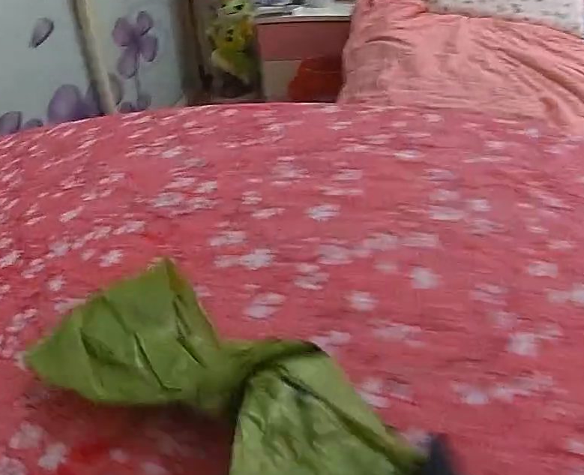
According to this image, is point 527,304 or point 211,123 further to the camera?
point 211,123

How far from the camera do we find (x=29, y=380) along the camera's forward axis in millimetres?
149

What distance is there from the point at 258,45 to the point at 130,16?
0.55 meters

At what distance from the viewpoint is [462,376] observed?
0.14 metres

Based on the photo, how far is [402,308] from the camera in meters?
0.16

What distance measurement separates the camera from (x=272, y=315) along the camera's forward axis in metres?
0.16

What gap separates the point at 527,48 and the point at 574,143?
1331 mm

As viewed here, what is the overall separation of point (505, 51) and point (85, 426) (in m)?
1.49

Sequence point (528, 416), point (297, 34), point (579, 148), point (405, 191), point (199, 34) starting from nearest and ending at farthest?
point (528, 416)
point (405, 191)
point (579, 148)
point (297, 34)
point (199, 34)

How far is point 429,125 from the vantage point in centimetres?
27.2

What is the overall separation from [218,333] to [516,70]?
4.179 feet

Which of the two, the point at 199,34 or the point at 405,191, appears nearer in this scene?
the point at 405,191

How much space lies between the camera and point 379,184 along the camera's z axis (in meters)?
0.22

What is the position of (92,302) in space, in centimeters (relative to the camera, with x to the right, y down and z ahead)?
(-6.9, 1.9, 14.9)

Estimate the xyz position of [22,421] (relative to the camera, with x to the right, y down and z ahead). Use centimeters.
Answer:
(-9.9, 5.9, 13.5)

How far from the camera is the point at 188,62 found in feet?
7.15

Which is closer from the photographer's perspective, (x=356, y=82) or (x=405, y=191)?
(x=405, y=191)

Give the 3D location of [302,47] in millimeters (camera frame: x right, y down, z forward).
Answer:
(24, -792, 1802)

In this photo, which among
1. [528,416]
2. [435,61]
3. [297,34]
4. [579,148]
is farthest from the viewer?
[297,34]

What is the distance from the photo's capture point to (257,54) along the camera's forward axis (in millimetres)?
2005

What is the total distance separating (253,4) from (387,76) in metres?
1.13

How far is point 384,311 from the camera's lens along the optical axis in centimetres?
16.0

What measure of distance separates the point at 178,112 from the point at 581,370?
0.29 m
